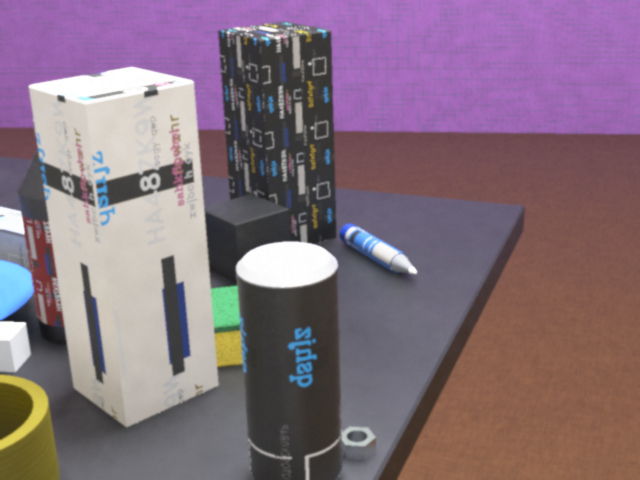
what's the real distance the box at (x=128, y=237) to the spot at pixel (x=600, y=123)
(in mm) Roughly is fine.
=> 3525 mm
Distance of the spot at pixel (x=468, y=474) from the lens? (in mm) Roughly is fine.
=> 1665 mm
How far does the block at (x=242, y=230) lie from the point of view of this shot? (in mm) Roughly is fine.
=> 758 mm
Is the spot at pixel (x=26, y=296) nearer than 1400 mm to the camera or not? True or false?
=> true
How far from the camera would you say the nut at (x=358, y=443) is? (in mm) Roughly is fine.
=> 533 mm
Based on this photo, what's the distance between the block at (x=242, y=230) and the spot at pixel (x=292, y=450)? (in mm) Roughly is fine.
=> 300 mm
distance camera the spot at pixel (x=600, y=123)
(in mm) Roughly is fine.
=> 3787 mm
